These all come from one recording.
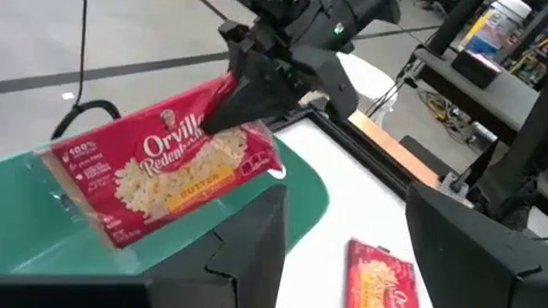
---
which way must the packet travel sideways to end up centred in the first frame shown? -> right
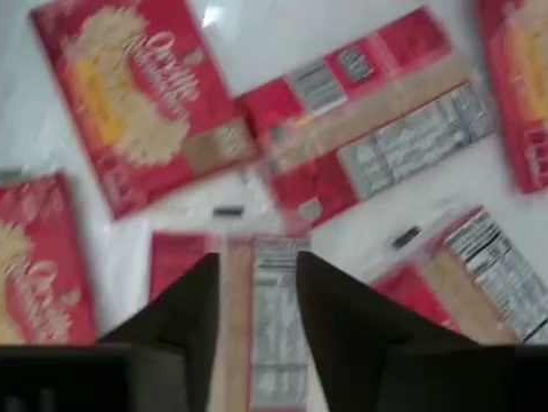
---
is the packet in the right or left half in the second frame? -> left
